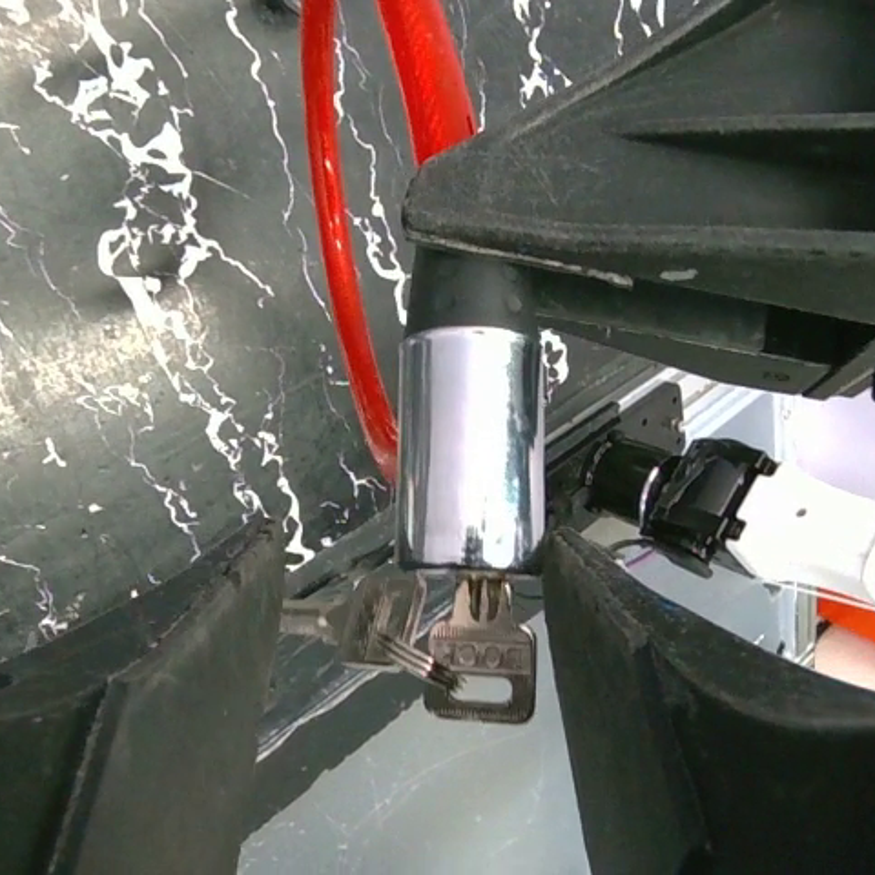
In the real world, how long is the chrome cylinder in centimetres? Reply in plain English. Best guess, 3.8 cm.
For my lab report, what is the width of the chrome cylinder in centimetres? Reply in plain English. About 2.3 cm.
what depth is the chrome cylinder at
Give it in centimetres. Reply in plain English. Around 12.5 cm.
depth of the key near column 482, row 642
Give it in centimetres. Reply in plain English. I'd estimate 12.8 cm.
